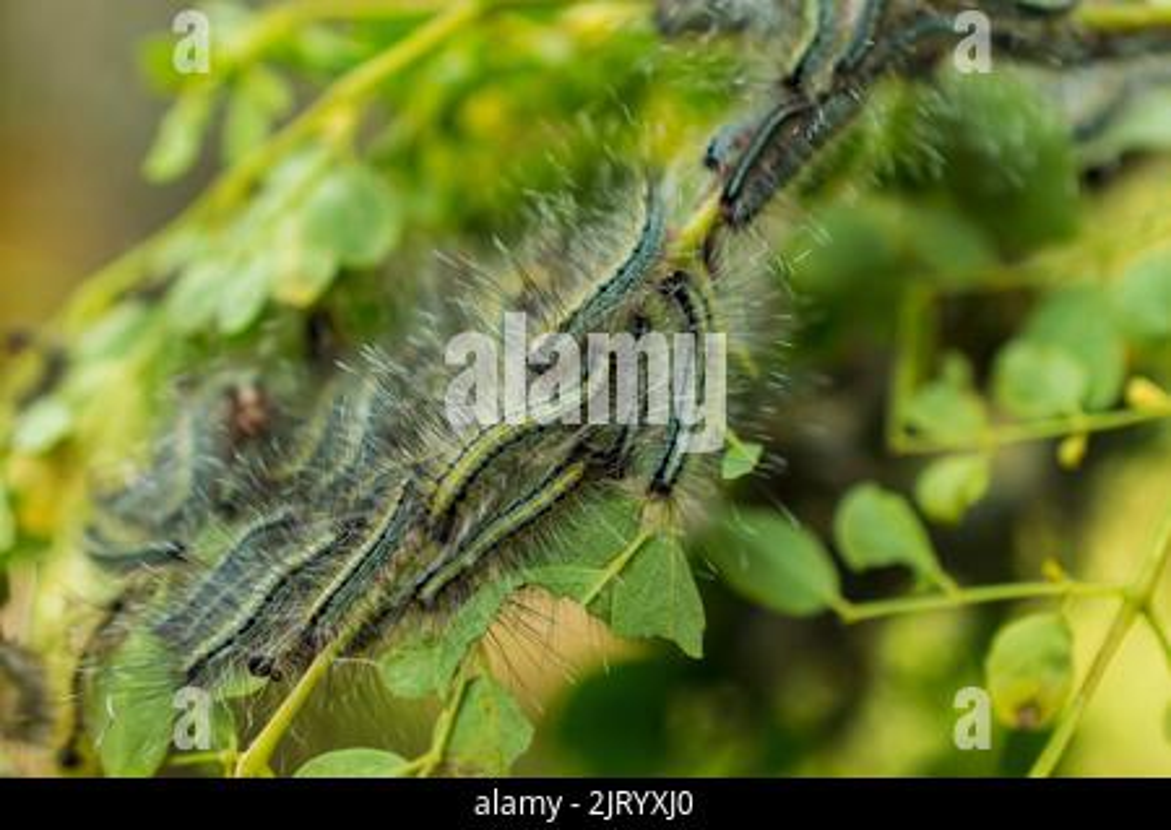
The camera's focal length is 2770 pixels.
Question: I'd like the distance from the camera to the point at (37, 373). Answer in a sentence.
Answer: It's 50.9 centimeters away.

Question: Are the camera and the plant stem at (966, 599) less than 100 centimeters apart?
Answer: yes

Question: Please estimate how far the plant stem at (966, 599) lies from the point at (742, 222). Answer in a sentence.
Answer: They're about 7.9 centimeters apart.

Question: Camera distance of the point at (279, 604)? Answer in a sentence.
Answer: I'd say 36.4 centimeters.

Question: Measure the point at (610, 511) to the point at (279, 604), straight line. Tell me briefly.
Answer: Somewhere around 4.5 centimeters.

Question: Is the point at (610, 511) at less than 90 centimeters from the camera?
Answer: yes

